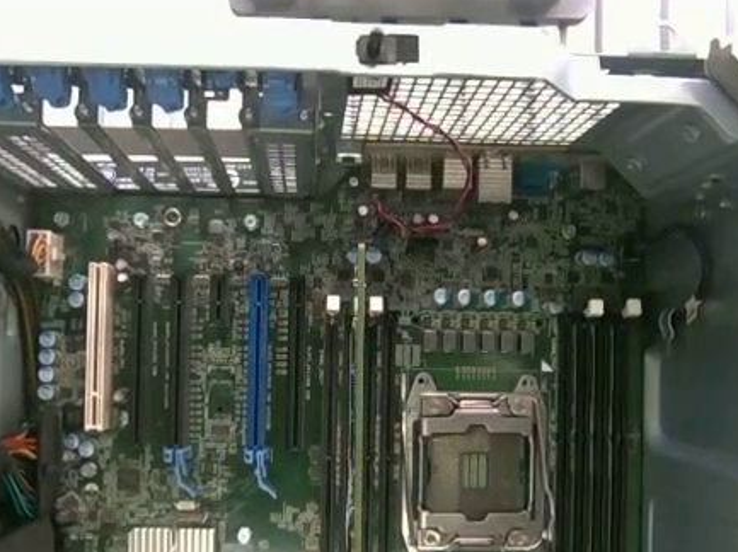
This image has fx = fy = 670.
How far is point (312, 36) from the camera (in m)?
0.21
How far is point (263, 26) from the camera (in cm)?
20.9
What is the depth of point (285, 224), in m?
0.36
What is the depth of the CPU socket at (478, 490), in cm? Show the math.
Physical size ~ 8.4 cm
Opposite edges: (478, 392), (478, 551)
Size in pixels = 551 - 392 = 159 px
Depth = focal length * physical size / size in pixels = 670 * 8.4 / 159 = 35.4 cm
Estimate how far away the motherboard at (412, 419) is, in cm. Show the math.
Physical size ~ 30.5 cm
Opposite edges: (66, 430), (638, 412)
Size in pixels = sqrt((638 - 66)**2 + (430 - 412)**2) = 572 px
Depth = focal length * physical size / size in pixels = 670 * 30.5 / 572 = 35.7 cm
